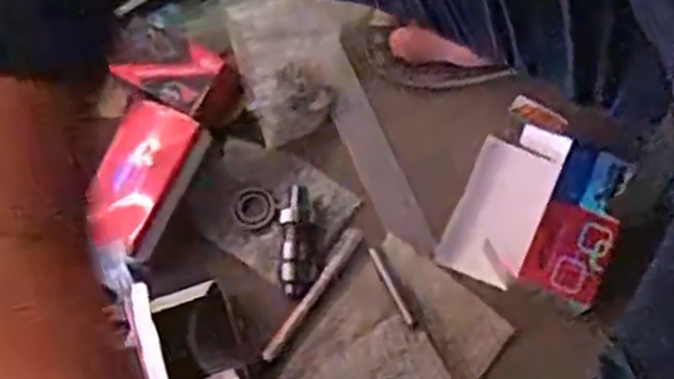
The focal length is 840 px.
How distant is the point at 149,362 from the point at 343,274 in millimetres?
191

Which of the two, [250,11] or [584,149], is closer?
[584,149]

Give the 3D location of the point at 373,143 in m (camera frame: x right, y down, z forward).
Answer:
(0.033, -0.041, 0.758)

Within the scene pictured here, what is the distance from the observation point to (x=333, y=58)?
0.74 m

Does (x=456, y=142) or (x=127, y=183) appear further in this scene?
(x=456, y=142)

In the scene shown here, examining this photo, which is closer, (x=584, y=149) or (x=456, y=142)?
(x=584, y=149)

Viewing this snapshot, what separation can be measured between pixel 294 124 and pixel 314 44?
0.07m

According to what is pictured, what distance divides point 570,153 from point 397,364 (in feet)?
0.74

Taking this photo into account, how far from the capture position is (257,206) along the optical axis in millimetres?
743

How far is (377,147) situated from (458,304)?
16.0 cm

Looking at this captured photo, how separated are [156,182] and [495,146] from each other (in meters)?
0.29

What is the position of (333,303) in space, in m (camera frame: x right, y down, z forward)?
(-0.003, 0.097, 0.714)

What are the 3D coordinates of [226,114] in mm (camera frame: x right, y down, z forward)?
(-95, -64, 733)

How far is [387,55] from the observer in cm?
75.2

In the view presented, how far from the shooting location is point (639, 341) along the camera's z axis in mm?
402

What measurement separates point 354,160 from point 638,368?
40.2 cm

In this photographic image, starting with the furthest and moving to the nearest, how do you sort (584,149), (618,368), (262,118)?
1. (262,118)
2. (584,149)
3. (618,368)

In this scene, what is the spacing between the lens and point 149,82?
71.7 centimetres

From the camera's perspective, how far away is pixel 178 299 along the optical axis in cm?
66.9

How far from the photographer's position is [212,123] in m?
0.73

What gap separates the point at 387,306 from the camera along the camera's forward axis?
0.71 meters

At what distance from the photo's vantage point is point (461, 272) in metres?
0.71

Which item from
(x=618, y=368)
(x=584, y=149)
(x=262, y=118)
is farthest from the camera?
(x=262, y=118)
